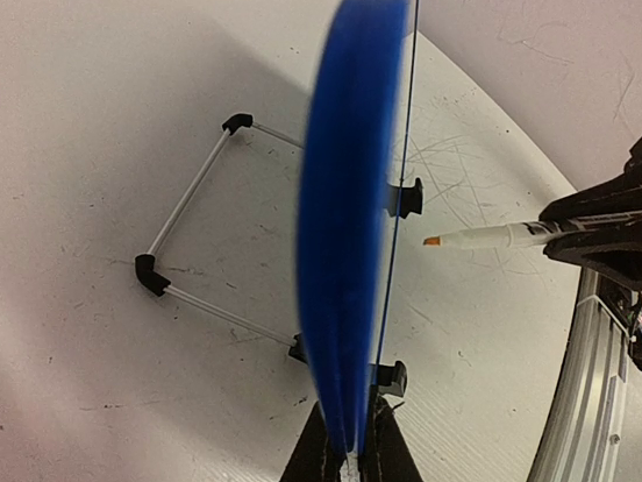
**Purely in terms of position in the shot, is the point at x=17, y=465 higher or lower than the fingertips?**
The point at x=17, y=465 is lower in the shot.

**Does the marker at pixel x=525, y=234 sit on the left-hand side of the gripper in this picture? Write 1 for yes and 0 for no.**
0

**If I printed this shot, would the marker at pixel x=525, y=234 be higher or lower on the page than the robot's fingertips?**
In the shot, the marker at pixel x=525, y=234 appears higher than the robot's fingertips.

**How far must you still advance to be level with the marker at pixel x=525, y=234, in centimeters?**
Something like 7 cm.

